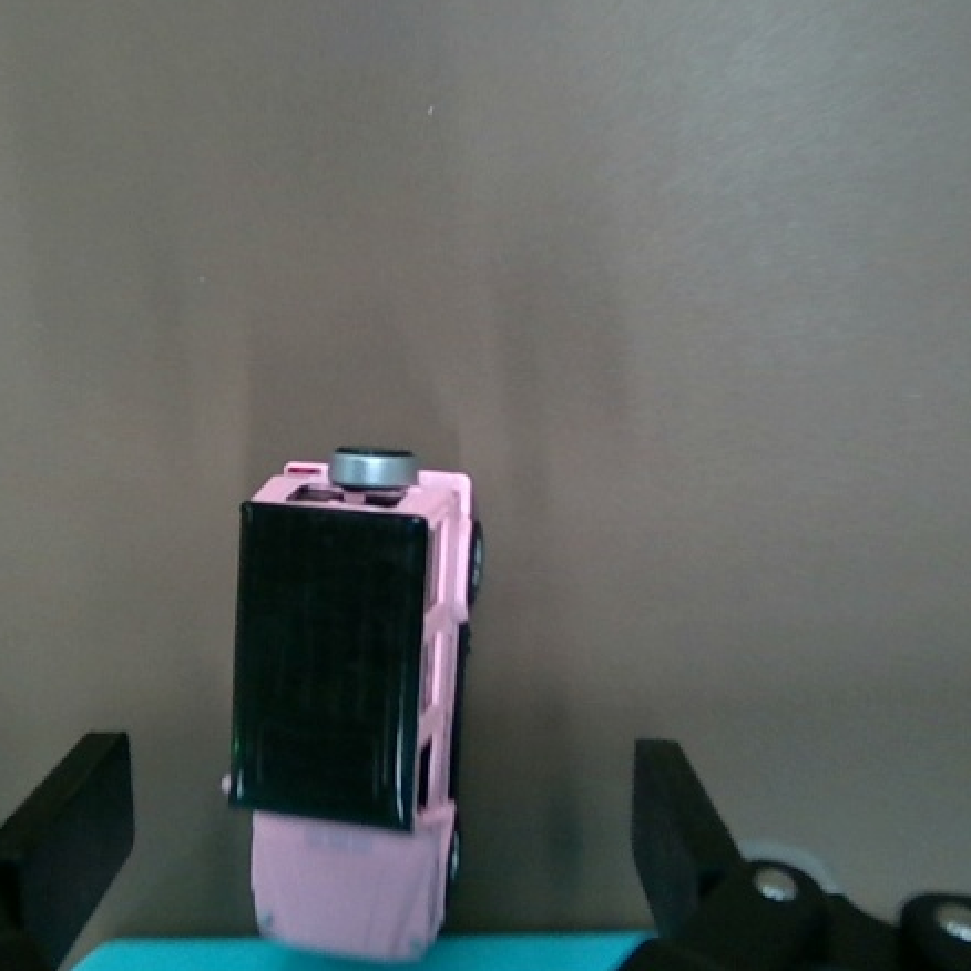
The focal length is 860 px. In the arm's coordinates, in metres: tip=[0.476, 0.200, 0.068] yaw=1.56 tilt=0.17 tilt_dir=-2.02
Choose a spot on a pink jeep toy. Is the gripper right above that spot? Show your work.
Pink jeep toy: at (360, 546)
Going straight down, the gripper lands at: (399, 739)
Offset right in the picture ≈ -0.007 m
Offset up in the picture ≈ 0.039 m
Picture right, in the arm's axes = (cos(yaw), sin(yaw)) = (cos(1.56), sin(1.56)) = (0.011, 1.000)
Picture up, in the arm's axes = (-sin(yaw), cos(yaw)) = (-1.000, 0.011)
Move = offset right · picture right + offset up · picture up = -0.007 · (0.011, 1.000) + 0.039 · (-1.000, 0.011) = (-0.039, -0.007) m
New position = tip + move = (0.476, 0.200) + (-0.039, -0.007) = (0.437, 0.193) m
Distance to move = √((-0.039)² + (-0.007)²) = 0.040 m
Lined up (within 0.02 m)? 0.040 ≥ 0.02, so no
